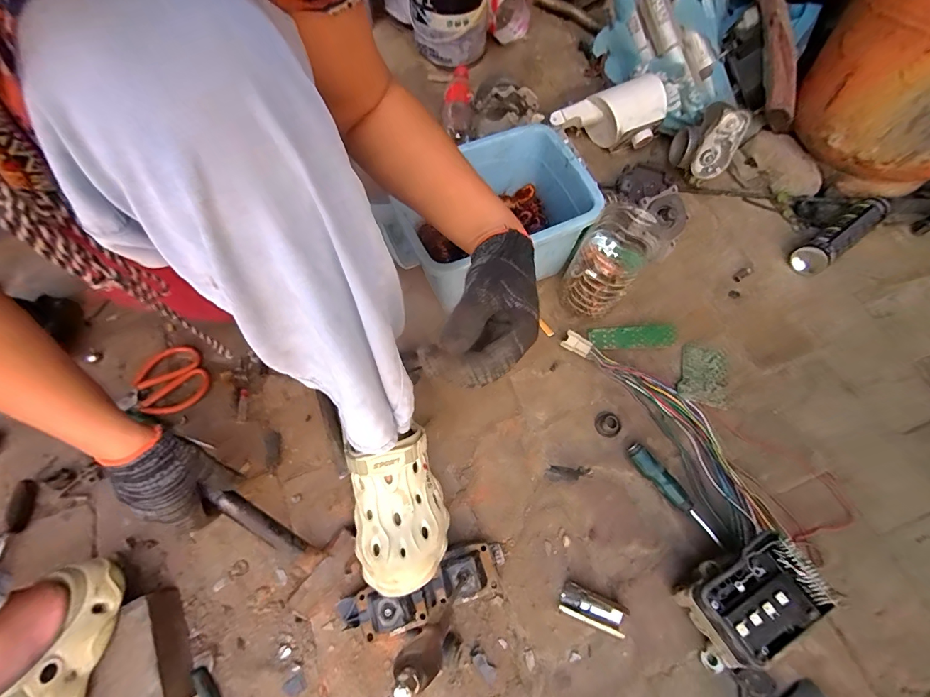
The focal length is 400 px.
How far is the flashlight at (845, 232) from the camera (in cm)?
68.2
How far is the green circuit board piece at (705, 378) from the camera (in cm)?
61.3
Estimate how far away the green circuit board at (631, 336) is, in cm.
63.6
